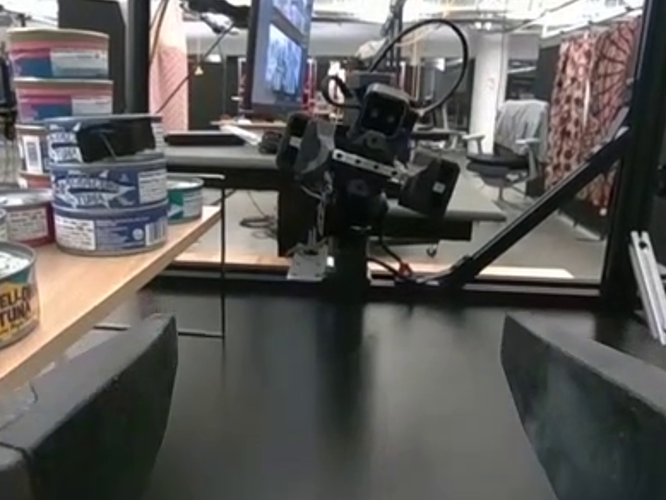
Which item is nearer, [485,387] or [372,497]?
[372,497]

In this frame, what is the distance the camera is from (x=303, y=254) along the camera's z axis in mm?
879

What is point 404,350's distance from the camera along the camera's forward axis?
606 mm

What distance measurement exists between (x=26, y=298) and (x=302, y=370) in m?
0.336

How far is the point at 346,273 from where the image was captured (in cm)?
76.8

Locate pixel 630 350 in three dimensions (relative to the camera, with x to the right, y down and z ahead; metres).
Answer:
(0.329, 0.111, 0.639)

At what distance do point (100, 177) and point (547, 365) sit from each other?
0.348 metres

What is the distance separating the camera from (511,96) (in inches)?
226.99

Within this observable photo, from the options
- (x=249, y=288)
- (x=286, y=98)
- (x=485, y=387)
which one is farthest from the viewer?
(x=286, y=98)

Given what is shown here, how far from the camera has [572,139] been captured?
5.169 m

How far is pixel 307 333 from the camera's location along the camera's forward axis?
2.094ft

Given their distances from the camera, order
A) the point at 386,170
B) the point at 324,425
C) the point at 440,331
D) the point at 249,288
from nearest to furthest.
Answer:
the point at 324,425, the point at 386,170, the point at 440,331, the point at 249,288

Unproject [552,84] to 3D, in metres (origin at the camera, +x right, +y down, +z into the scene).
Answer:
(2.143, -1.627, 5.574)

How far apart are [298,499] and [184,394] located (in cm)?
16.8

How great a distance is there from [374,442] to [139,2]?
99.9 centimetres

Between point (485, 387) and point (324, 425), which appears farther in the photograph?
point (485, 387)

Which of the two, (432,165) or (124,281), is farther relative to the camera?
(432,165)

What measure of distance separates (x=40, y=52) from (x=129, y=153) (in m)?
0.161

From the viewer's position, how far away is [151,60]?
1123mm

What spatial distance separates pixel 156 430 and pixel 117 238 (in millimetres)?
320

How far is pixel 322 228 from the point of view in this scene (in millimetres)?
757

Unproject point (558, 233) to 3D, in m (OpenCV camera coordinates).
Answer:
(1.767, -0.129, 4.492)

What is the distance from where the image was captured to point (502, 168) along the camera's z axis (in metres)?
5.580
